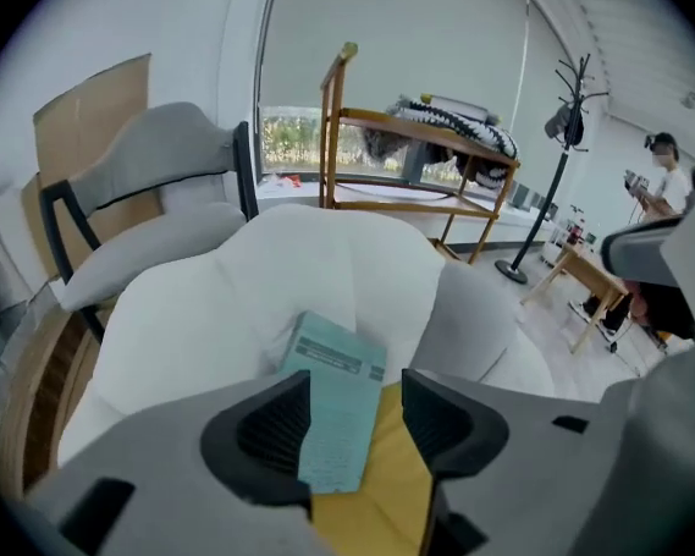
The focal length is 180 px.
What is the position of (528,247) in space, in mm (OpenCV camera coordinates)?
(1320, -236, 1004)

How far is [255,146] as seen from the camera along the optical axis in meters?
0.718

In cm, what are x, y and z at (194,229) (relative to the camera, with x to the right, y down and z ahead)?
(-29.9, -9.7, 30.1)

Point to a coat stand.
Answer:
(550,192)

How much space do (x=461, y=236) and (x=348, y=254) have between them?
46.07 inches

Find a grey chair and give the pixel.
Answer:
[149,203]

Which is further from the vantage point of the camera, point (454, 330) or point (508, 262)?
point (508, 262)

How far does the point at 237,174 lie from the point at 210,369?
402 millimetres

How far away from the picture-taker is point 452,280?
15.41 inches

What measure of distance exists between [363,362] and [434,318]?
195 millimetres

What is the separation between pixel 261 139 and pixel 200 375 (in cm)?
98.4

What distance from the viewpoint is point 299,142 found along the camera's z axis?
82.9cm

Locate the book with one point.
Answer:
(337, 391)

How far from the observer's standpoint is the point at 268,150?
31.36 inches

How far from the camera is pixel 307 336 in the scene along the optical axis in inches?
10.10

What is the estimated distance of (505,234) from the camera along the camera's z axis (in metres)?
1.265

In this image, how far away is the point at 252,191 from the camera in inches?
14.38

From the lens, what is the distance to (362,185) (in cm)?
71.3

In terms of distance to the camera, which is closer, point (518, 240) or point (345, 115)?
point (345, 115)

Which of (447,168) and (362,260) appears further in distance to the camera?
(447,168)
